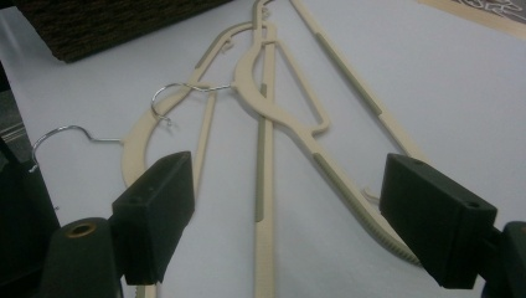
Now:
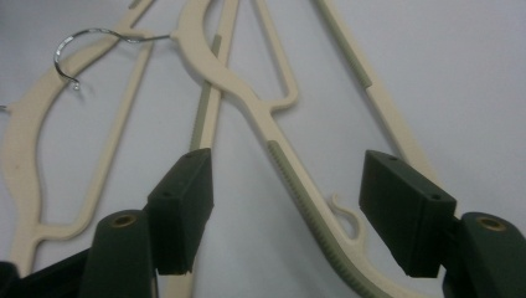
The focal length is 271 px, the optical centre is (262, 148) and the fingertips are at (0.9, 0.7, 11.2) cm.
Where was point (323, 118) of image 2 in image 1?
[350, 137]
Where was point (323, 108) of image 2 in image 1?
[349, 131]
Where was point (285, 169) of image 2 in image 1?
[328, 172]
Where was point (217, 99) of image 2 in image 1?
[271, 128]
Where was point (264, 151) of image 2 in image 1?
[311, 163]
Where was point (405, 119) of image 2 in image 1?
[410, 136]
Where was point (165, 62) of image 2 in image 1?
[227, 105]
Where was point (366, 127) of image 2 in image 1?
[382, 142]
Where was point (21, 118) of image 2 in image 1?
[131, 147]
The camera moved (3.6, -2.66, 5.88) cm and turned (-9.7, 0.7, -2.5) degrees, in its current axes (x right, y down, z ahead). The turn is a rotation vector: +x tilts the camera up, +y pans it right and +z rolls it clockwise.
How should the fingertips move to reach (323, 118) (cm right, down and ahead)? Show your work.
Match in image 1: (350, 137)
Lens distortion: small
Without the rotation = (350, 137) rotated by (9.7, -0.7, 2.5) degrees = (350, 94)
Disparity in x = 350 - 323 = 27 px
Pixels from centre = 350 - 262 = 88 px
Depth = (focal length * move right - pixels from centre * move ahead) / disparity = (271 * 3.6 - 88 * 5.88) / 27 = (975.6 - 517.44) / 27 = 458.16 / 27 = 17.0 cm
Right of the camera = (x - centre x) * depth / focal length = (323 - 262) * 17.0 / 271 = 3.8 cm
Down from the camera = (y - centre y) * depth / focal length = (118 - 148) * 17.0 / 271 = -1.9 cm
From the fingertips = (right, down, depth) - fingertips = (3.8, -1.9, 17.0) - (0.9, 0.7, 11.2) = (2.9, -2.6, 5.8) cm
Between the fingers? no
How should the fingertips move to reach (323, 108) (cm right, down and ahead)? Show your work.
Match in image 1: (349, 131)
Lens distortion: small
Without the rotation = (349, 131) rotated by (9.7, -0.7, 2.5) degrees = (349, 88)
Disparity in x = 349 - 323 = 26 px
Pixels from centre = 349 - 262 = 87 px
Depth = (focal length * move right - pixels from centre * move ahead) / disparity = (271 * 3.6 - 87 * 5.88) / 26 = (975.6 - 511.56) / 26 = 464.04 / 26 = 17.8 cm
Right of the camera = (x - centre x) * depth / focal length = (323 - 262) * 17.8 / 271 = 4.0 cm
Down from the camera = (y - centre y) * depth / focal length = (108 - 148) * 17.8 / 271 = -2.6 cm
From the fingertips = (right, down, depth) - fingertips = (4.0, -2.6, 17.8) - (0.9, 0.7, 11.2) = (3.1, -3.3, 6.6) cm
Between the fingers? no
